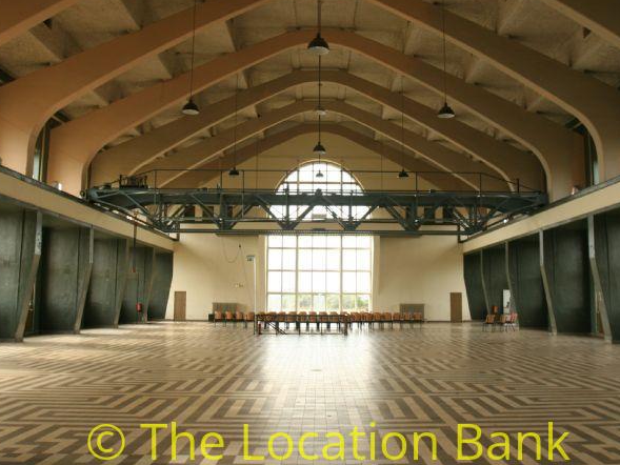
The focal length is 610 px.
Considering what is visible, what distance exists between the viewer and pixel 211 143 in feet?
94.8

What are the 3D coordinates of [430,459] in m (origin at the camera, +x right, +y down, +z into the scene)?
(1.05, 1.98, 5.36)

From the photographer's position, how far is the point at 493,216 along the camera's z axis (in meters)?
23.6

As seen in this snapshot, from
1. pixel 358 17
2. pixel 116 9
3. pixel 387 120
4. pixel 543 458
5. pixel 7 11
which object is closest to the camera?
pixel 543 458

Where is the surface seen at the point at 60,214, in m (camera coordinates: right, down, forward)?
(-8.12, -0.61, 20.34)

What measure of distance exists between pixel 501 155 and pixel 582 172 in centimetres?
357

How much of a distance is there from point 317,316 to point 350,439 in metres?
18.1

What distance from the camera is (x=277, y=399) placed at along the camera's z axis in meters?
8.48

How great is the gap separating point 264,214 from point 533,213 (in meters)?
16.2

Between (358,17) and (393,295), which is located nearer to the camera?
(358,17)

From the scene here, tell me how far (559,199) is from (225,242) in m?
19.2

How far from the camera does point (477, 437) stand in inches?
244

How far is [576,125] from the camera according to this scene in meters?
22.7

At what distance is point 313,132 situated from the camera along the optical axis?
34.2m

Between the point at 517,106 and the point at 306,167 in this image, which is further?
the point at 306,167

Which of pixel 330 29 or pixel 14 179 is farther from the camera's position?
pixel 330 29

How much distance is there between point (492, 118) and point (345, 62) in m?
7.18

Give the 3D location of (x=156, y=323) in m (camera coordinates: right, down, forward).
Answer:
(-7.76, 4.60, 31.51)

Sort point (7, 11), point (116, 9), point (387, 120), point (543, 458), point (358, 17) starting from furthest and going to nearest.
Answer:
point (387, 120) > point (358, 17) > point (116, 9) > point (7, 11) > point (543, 458)

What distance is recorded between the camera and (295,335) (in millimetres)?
23303

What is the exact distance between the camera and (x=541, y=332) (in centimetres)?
2340

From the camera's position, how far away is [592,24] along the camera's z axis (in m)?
14.2

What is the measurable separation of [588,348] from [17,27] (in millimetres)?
16528
